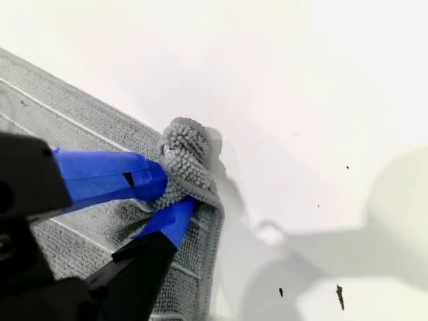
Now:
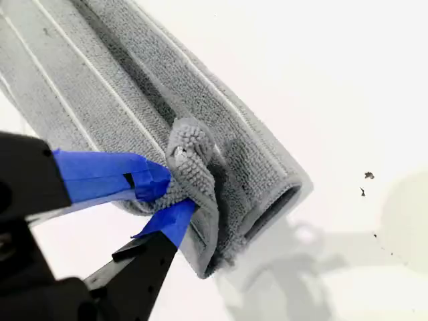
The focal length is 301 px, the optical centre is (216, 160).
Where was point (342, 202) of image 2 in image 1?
out of view
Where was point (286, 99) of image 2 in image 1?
out of view
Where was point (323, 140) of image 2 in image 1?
out of view
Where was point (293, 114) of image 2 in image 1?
out of view
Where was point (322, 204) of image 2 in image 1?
out of view
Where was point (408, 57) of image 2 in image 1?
out of view
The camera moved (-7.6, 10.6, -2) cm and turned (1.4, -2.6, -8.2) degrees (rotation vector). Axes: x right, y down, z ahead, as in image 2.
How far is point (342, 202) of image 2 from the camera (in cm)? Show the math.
Match in image 1: out of view, so can't triangulate
Estimated depth ≈ 14.6 cm
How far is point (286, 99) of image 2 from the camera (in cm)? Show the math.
Match in image 1: out of view, so can't triangulate
Estimated depth ≈ 15.4 cm
